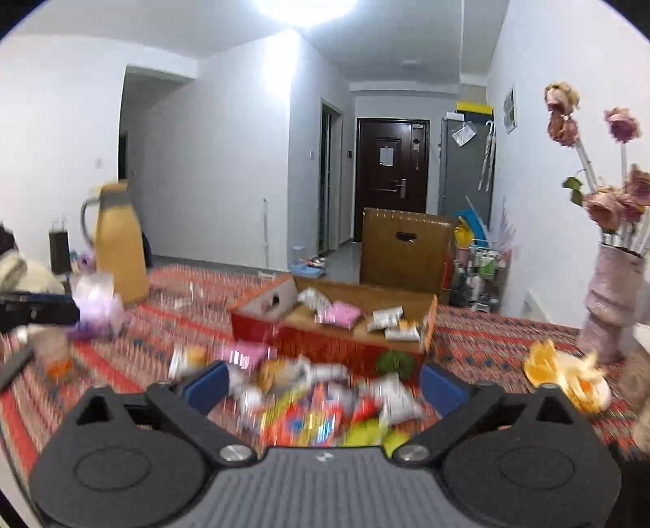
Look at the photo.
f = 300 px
the surface at (175,57) z distance from camera (metres): 2.3
d(the surface at (267,112), the surface at (453,130)) (metres): 1.9
distance camera to the surface at (250,201) (metres): 3.0
the surface at (218,198) or the surface at (478,157) in front: surface at (478,157)
camera depth of the surface at (267,112) (metres): 2.6
